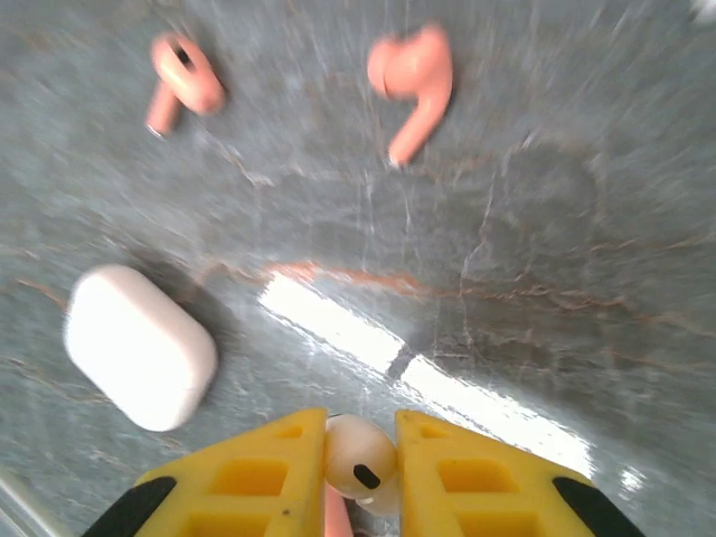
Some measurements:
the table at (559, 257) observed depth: 10.8 cm
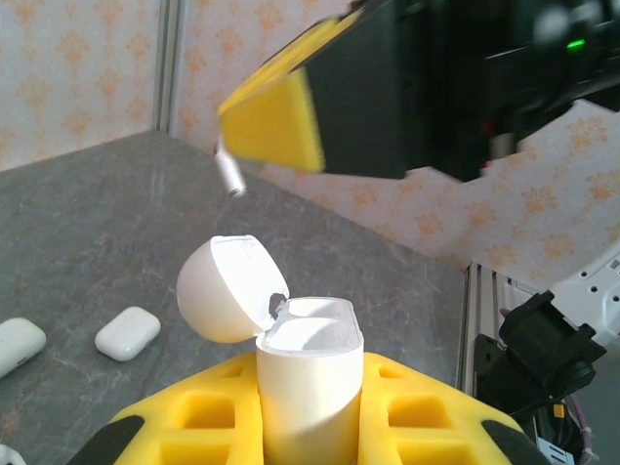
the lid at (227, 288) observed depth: 6.7 cm
